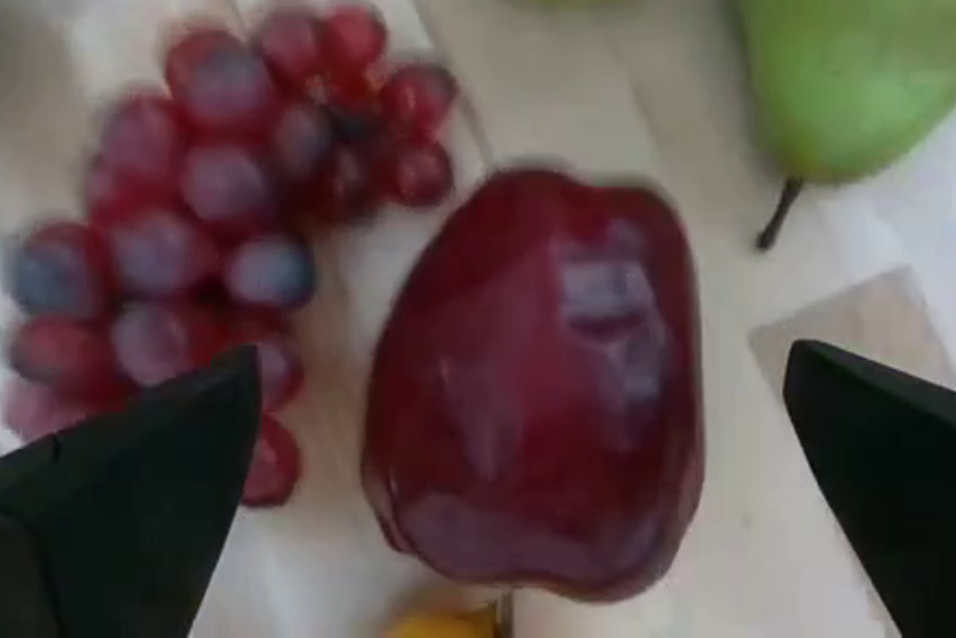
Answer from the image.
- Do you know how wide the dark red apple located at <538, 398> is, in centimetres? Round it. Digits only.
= 6
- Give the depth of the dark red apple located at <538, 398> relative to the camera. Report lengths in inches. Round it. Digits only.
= 4
